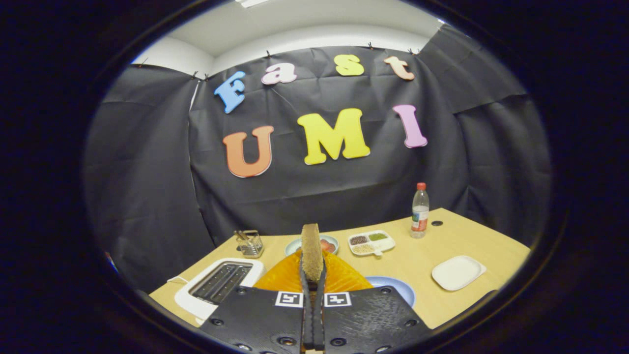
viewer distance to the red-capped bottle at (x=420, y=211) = 45.9 cm
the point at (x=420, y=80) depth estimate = 67.2 cm
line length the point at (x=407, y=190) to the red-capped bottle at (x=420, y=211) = 37.7 cm
